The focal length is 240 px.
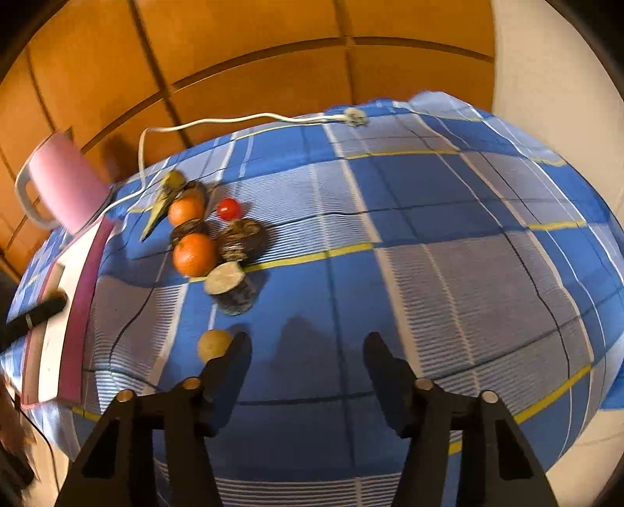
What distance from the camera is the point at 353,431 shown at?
0.108 m

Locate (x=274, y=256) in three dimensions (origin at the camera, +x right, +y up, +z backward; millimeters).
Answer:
(-27, 13, -200)

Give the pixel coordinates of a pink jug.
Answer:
(64, 187)

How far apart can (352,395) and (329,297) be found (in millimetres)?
69

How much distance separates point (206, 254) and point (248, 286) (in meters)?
0.051

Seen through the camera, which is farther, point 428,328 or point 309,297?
point 309,297

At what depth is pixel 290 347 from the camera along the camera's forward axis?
0.147 meters

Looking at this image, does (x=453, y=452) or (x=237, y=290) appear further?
(x=237, y=290)

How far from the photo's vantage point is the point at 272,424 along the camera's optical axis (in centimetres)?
11.7

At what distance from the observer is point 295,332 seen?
0.154 meters

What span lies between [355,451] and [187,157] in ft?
1.694

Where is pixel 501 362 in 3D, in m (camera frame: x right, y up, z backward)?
(0.124, -0.058, -0.107)

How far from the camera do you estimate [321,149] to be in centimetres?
30.3

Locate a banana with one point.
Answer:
(163,197)

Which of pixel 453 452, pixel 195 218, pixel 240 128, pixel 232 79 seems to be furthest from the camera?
pixel 240 128

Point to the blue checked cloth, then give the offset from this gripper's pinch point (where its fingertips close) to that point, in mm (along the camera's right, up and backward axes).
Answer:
(389,194), offset (82, 115, -95)

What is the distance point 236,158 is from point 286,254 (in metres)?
0.236

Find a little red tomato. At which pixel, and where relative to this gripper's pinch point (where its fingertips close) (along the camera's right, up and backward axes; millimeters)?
(228, 208), offset (-82, 101, -101)

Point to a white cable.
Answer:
[218, 120]

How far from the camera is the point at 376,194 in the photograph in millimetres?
227

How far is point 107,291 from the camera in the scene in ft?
0.632

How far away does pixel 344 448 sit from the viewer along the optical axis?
0.103m
